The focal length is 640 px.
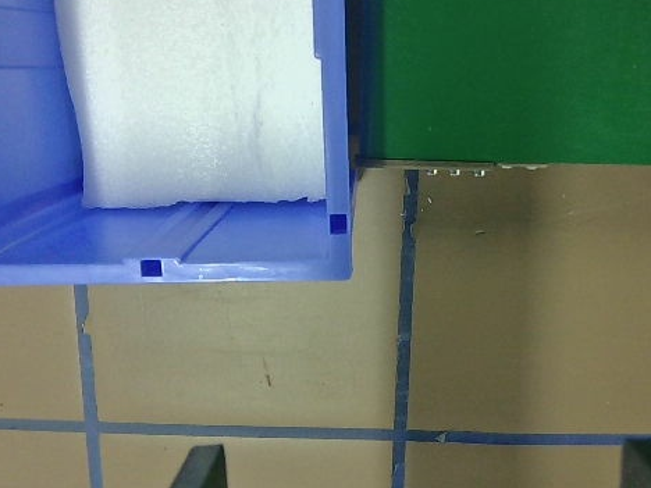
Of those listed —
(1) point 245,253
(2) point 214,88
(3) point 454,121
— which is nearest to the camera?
(1) point 245,253

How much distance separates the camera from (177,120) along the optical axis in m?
0.413

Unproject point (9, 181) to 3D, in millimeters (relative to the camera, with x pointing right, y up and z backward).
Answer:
(-172, 34, -363)

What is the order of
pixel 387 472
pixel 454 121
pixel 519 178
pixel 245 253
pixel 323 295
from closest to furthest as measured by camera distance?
pixel 245 253
pixel 454 121
pixel 519 178
pixel 323 295
pixel 387 472

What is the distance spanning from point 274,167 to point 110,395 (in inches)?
9.14

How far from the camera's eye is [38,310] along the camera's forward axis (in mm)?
497

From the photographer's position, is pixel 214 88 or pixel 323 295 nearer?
pixel 214 88

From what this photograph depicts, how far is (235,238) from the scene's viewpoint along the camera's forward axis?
0.364 meters

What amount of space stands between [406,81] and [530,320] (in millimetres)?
216

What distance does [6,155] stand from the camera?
1.182ft

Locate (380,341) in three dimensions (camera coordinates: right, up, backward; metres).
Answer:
(0.041, -0.073, -0.485)

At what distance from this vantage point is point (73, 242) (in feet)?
1.217

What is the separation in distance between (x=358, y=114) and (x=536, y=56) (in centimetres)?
10.5

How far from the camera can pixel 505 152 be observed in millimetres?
364

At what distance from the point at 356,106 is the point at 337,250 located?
0.303ft

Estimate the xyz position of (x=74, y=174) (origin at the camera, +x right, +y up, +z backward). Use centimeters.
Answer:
(-16.1, 4.5, -42.7)

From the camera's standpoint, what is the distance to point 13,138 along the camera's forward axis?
0.365m

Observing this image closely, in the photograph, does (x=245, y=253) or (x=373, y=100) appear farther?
(x=373, y=100)

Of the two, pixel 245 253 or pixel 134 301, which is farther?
pixel 134 301

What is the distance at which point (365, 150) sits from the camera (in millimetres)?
370

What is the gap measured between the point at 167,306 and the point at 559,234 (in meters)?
0.292

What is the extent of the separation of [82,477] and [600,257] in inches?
17.20

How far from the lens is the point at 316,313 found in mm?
483
